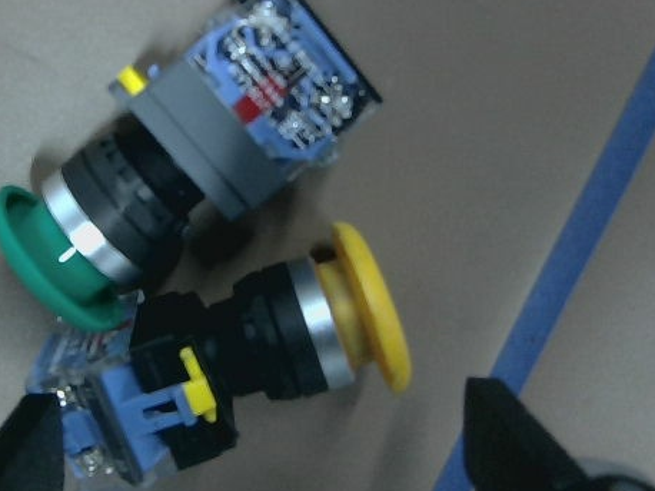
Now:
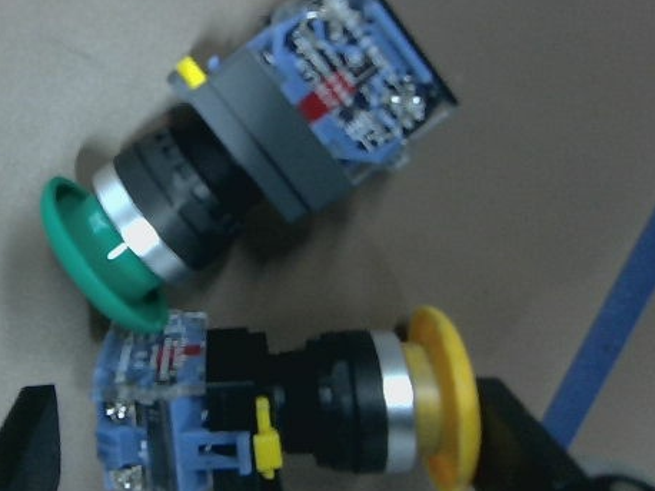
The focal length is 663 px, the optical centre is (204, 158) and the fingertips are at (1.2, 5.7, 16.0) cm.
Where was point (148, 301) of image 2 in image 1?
[100, 301]
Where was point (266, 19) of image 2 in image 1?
[202, 27]
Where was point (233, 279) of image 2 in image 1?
[183, 280]
